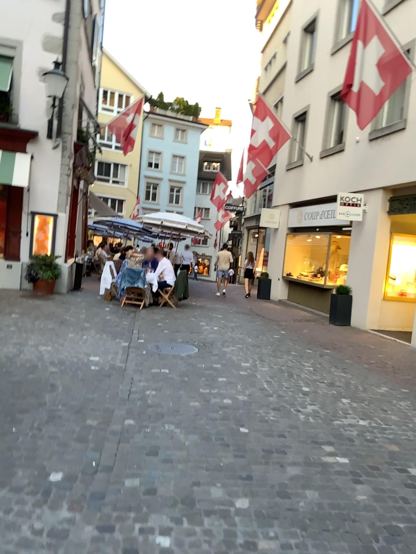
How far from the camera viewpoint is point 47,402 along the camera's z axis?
389cm

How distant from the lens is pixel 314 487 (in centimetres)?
286

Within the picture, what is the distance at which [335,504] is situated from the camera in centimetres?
268

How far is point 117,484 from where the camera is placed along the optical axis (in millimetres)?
2719

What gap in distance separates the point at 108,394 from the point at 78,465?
139cm

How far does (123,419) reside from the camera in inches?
147

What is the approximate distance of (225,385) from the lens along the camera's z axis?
489 cm

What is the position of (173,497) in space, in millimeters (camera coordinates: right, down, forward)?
(-193, 1298, 2623)

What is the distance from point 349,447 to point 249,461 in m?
0.86

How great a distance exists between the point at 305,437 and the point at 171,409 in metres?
1.19

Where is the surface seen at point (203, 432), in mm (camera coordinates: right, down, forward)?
(-27, 1271, 3600)

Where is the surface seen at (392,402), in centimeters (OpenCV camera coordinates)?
(192, 137, 476)

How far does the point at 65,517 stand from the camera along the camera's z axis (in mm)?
2334

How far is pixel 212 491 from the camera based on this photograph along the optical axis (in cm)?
272

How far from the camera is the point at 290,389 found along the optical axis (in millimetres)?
4922
